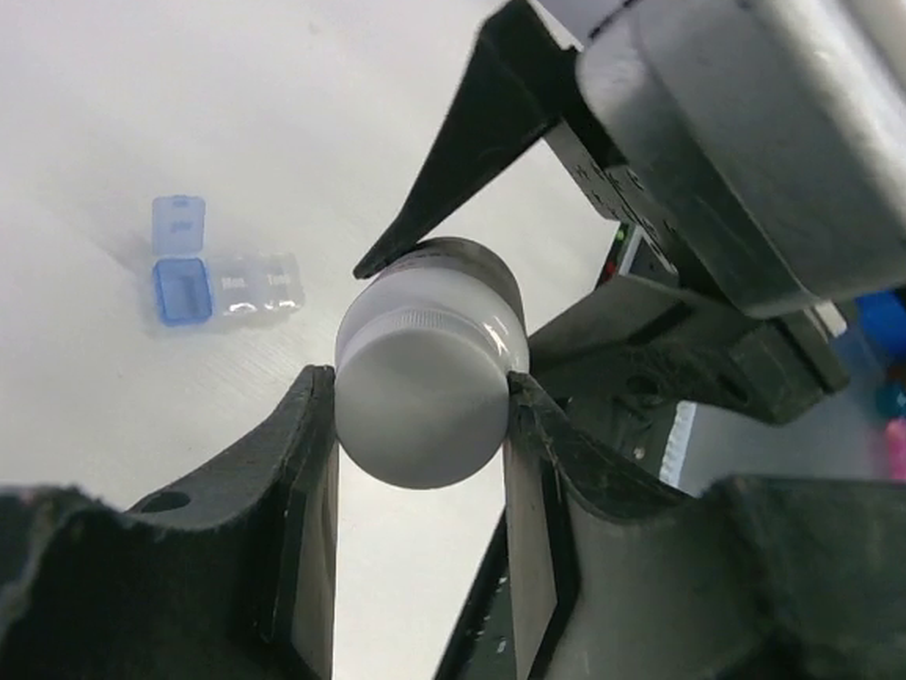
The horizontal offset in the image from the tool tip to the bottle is 0.002 metres to the right.
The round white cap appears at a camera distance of 0.132 metres.
